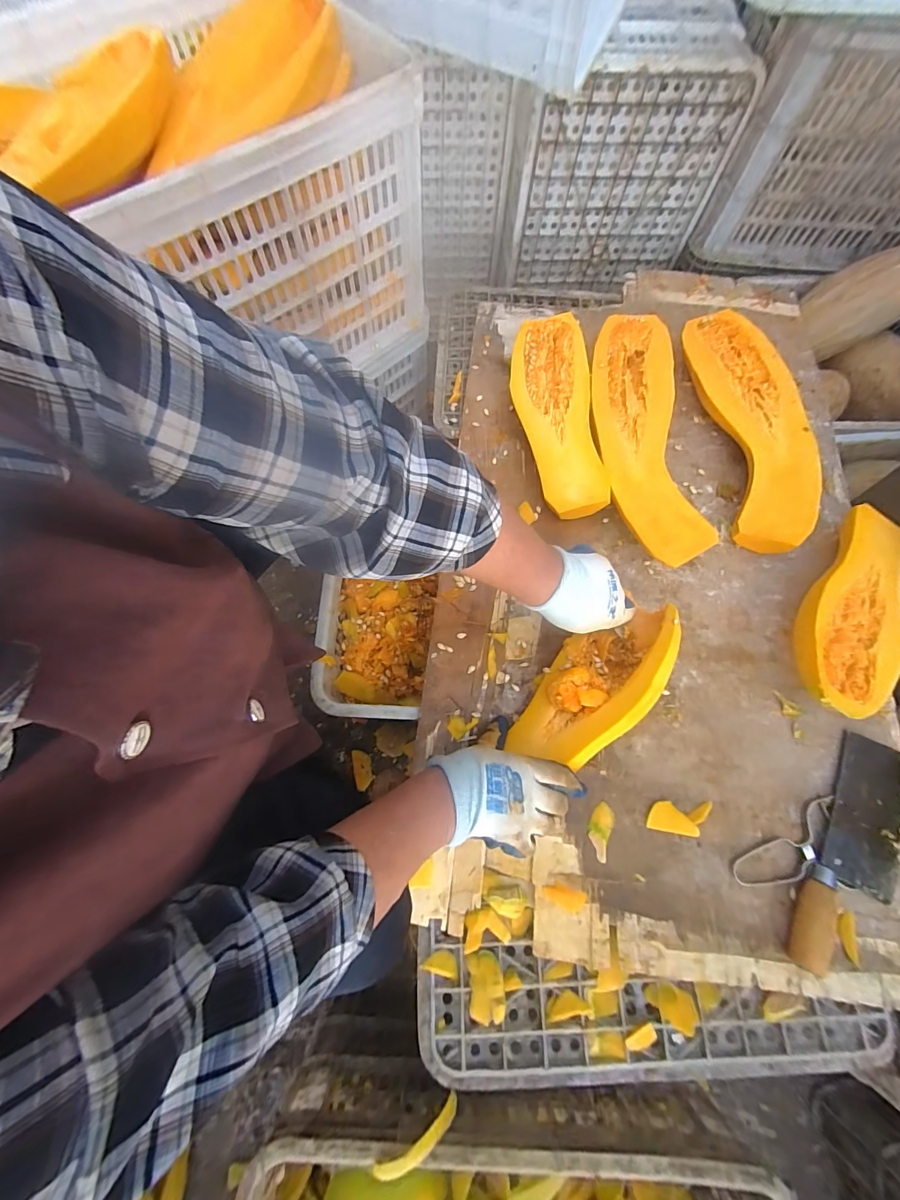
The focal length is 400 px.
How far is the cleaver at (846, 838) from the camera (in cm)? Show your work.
Edge pixels: (889, 747), (821, 977)
Physical span ≈ 27.5 cm
Span in the image = √((889 − 821)² + (977 − 747)²) = 240 px
Distance = focal length × physical span / span in the image = 400 × 27.5 / 240 = 45.8 cm
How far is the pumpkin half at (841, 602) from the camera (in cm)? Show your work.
Edge pixels: (854, 505), (854, 720)
Physical span ≈ 28.3 cm
Span in the image = 720 − 505 = 215 px
Distance = focal length × physical span / span in the image = 400 × 28.3 / 215 = 52.7 cm
